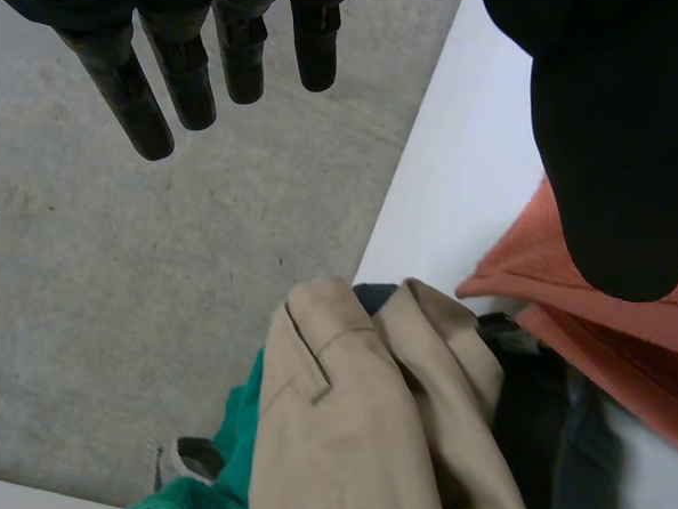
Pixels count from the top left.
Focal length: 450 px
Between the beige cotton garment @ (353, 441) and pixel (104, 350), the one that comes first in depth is the beige cotton garment @ (353, 441).
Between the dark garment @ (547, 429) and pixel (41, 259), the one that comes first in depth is the dark garment @ (547, 429).
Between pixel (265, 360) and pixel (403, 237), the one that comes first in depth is pixel (265, 360).
